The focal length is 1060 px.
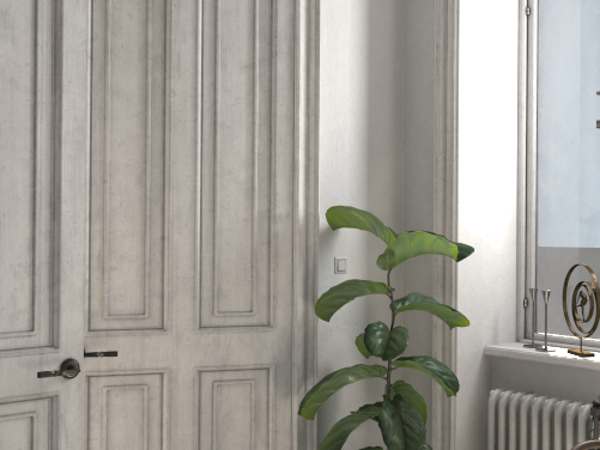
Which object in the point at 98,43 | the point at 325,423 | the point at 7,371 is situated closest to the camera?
the point at 7,371

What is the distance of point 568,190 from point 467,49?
859mm

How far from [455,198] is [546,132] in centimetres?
63

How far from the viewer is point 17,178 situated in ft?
13.3

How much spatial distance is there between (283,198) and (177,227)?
51 cm

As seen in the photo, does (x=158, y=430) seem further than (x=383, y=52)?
No

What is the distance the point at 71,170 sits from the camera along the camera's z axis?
417cm

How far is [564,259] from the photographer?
5238 millimetres

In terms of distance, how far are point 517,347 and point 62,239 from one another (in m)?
2.31

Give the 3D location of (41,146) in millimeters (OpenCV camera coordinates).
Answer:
(-995, -303, 4104)

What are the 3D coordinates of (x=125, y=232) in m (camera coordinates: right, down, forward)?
(-0.77, 0.03, 4.70)

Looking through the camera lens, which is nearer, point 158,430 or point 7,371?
point 7,371

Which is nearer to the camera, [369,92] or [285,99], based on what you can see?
[285,99]

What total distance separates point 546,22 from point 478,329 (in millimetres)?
1584

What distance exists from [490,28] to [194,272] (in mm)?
1908

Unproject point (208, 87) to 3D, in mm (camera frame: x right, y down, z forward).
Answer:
(-411, -620, 4795)

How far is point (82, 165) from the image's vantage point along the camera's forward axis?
420 cm

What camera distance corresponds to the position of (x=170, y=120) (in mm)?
4719

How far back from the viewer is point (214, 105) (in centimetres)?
481

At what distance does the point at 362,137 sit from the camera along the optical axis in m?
5.18

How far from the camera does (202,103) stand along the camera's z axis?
4.78m

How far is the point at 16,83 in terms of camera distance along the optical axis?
4032 mm

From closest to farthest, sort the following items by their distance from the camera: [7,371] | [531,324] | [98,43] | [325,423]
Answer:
[7,371] → [98,43] → [325,423] → [531,324]
